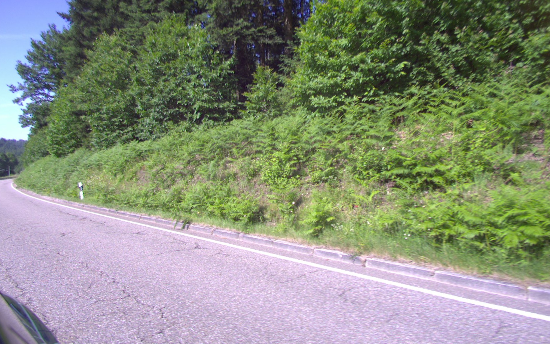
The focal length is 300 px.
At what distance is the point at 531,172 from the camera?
5003 mm

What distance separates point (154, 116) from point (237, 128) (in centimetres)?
659

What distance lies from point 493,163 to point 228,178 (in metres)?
6.81

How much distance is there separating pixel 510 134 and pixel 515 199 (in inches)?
75.2

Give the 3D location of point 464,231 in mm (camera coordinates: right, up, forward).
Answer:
(2801, -854, 4521)

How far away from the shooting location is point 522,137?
5.29m

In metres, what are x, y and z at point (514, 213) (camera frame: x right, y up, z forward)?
(3.23, -0.55, 4.15)

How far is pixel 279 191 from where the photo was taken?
25.9ft

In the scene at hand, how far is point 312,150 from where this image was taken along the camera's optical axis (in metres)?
7.79

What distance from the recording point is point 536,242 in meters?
3.81

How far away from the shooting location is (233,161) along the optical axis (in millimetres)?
10653

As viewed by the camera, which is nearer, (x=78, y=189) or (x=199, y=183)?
(x=199, y=183)

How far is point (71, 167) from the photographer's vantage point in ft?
71.0

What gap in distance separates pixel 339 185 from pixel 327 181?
31cm

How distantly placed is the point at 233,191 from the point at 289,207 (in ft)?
8.52

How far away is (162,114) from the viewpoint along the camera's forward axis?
19349mm

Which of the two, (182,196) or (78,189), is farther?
(78,189)

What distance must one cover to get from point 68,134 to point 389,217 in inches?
1476

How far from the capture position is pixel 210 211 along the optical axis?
27.7 feet

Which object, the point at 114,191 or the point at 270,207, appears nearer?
the point at 270,207

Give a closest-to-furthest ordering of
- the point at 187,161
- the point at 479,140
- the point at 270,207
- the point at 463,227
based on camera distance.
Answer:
1. the point at 463,227
2. the point at 479,140
3. the point at 270,207
4. the point at 187,161

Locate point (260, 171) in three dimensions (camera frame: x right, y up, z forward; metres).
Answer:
(-0.43, 0.00, 8.95)

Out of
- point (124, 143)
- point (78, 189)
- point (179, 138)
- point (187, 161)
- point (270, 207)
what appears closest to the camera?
point (270, 207)
